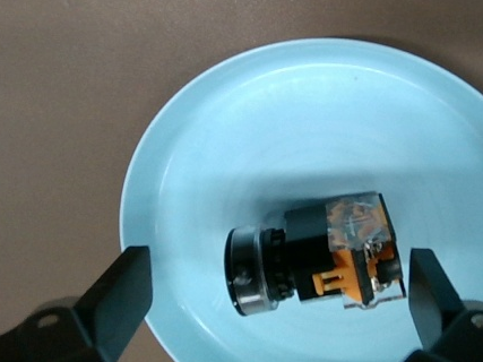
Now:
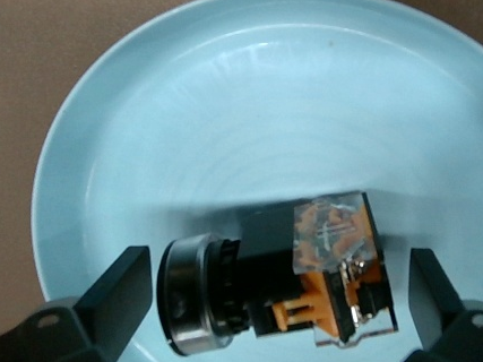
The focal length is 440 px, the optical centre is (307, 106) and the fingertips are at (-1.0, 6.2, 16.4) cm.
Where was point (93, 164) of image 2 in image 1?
[167, 167]
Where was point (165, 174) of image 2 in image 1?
[223, 177]
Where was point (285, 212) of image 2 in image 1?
[319, 208]
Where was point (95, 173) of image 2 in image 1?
[168, 176]
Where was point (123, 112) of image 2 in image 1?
[192, 130]
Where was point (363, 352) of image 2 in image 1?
[380, 312]
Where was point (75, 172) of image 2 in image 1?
[153, 173]
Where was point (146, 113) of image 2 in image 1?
[209, 130]
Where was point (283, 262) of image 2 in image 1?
[320, 243]
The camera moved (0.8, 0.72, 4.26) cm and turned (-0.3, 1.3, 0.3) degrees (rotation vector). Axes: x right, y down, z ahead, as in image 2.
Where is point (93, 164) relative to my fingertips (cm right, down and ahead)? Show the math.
Match in image 1: (167, 167)
Lens distortion: small
Without the rotation = (167, 167) rotated by (0.3, -1.3, -0.3) degrees = (156, 166)
Parallax in x = 156 - 93 = 63 px
Pixels from centre = 156 - 307 = -151 px
Depth = (focal length · move right - pixels from centre · move ahead) / parallax = (440 · 0.8 - (-151) · 4.26) / 63 = (352 - (-643.26)) / 63 = 995.26 / 63 = 15.8 cm
Right of the camera = (x - centre x) · depth / focal length = (93 - 307) · 15.8 / 440 = -7.7 cm
Down from the camera = (y - centre y) · depth / focal length = (164 - 106) · 15.8 / 440 = 2.1 cm
From the fingertips = (right, down, depth) - fingertips = (-7.7, 2.1, 15.8) - (-1.0, 6.2, 16.4) = (-6.7, -4.1, -0.6) cm
Between the fingers? no
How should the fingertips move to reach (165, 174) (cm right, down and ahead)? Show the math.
Match in image 1: (223, 177)
Lens distortion: small
Without the rotation = (223, 177) rotated by (0.3, -1.3, -0.3) degrees = (213, 175)
Parallax in x = 213 - 165 = 48 px
Pixels from centre = 213 - 307 = -94 px
Depth = (focal length · move right - pixels from centre · move ahead) / parallax = (440 · 0.8 - (-94) · 4.26) / 48 = (352 - (-400.44)) / 48 = 752.44 / 48 = 15.7 cm
Right of the camera = (x - centre x) · depth / focal length = (165 - 307) · 15.7 / 440 = -5.1 cm
Down from the camera = (y - centre y) · depth / focal length = (174 - 106) · 15.7 / 440 = 2.4 cm
From the fingertips = (right, down, depth) - fingertips = (-5.1, 2.4, 15.7) - (-1.0, 6.2, 16.4) = (-4.1, -3.8, -0.7) cm
Between the fingers? no
